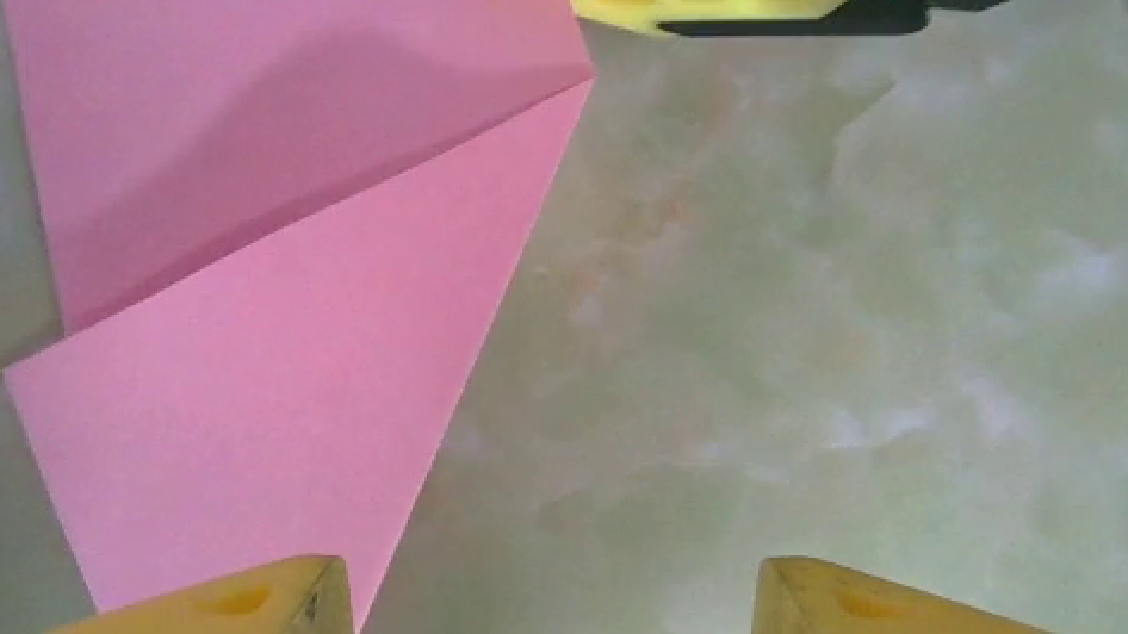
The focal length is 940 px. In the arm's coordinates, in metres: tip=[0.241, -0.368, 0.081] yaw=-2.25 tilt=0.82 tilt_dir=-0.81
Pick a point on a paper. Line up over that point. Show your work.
Paper: pixel (299, 132)
Spot straight below the gripper: (500, 545)
Error right in the picture: about -0.036 m
Error up in the picture: about 0.062 m
Picture right, in the arm's axes = (cos(yaw), sin(yaw)) = (cos(-2.25), sin(-2.25)) = (-0.628, -0.778)
Picture up, in the arm's axes = (-sin(yaw), cos(yaw)) = (0.778, -0.628)
Move = error right * picture right + error up * picture up = -0.036 * (-0.628, -0.778) + 0.062 * (0.778, -0.628) = (0.071, -0.011) m
Goal = tip + move = (0.241, -0.368) + (0.071, -0.011) = (0.312, -0.379) m
Length of the move = sqrt(0.071^2 + (-0.011)^2) = 0.072 m
Lined up before the move (within 0.02 m)? 0.072 >= 0.02, so no
